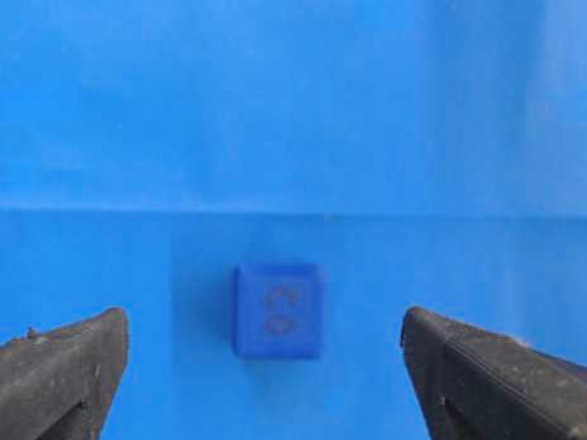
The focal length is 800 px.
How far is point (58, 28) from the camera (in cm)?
37.5
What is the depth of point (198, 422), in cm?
37.9
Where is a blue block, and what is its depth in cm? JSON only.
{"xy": [276, 312], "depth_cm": 33.9}
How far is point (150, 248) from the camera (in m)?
0.379
